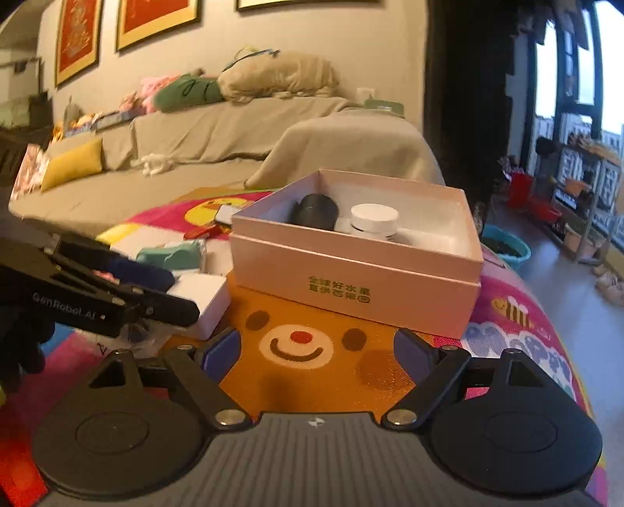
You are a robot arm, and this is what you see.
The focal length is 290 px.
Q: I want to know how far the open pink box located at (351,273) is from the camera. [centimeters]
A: 20.8 centimeters
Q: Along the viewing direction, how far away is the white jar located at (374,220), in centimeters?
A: 30.0 centimeters
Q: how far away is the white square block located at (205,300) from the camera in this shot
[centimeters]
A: 20.3 centimeters
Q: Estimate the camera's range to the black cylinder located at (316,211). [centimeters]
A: 31.6 centimeters
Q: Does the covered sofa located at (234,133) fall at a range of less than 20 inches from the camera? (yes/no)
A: no
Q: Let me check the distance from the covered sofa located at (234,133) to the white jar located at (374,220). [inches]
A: 40.2 inches
